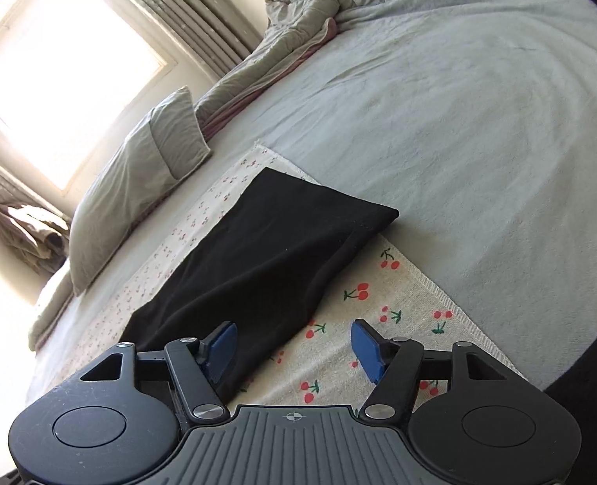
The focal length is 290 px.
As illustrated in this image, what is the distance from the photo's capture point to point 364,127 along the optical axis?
0.963ft

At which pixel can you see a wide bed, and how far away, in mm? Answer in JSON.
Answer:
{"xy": [470, 123], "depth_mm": 201}

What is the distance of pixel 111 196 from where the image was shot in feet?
2.203

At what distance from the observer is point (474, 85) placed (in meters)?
0.226

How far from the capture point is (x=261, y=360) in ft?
0.607

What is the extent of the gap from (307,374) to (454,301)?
0.094 meters

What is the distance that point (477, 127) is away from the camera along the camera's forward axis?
0.194 metres

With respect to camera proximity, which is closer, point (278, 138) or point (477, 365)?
point (477, 365)

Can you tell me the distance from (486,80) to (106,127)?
8.065ft

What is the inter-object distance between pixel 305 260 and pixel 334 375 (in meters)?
0.084

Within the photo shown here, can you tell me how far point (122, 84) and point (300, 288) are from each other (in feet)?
7.966

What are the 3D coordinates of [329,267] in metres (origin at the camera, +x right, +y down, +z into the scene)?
(0.020, 0.016, 0.190)

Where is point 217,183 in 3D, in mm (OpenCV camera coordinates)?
(-135, -99, 466)

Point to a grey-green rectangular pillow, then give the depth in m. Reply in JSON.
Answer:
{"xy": [137, 173], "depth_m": 0.639}

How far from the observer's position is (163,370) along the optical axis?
0.081 m

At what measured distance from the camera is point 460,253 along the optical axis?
5.87 inches

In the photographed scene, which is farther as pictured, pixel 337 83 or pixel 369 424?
pixel 337 83

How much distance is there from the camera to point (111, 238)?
689 mm

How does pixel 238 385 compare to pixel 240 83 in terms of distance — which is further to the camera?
pixel 240 83

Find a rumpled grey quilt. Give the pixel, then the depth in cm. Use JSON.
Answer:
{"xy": [294, 25], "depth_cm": 73.0}
